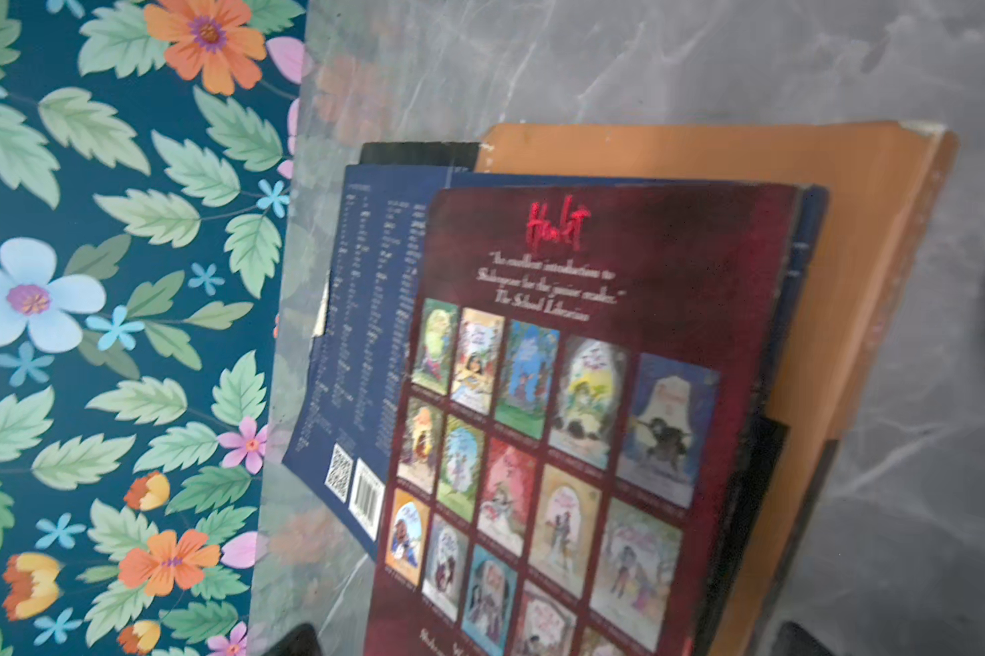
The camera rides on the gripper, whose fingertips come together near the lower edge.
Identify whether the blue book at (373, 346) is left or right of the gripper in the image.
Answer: My answer: left.
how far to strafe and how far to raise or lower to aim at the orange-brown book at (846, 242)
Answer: About 2.7 in to the right and 2.8 in up.
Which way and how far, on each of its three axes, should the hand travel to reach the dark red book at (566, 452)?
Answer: 0.3 in to the right, 0.6 in up and 1.8 in forward in the gripper frame.
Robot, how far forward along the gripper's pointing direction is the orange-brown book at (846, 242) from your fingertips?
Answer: 1.6 in.
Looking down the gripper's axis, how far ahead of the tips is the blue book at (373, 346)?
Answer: Roughly 6.4 in ahead of the tips.
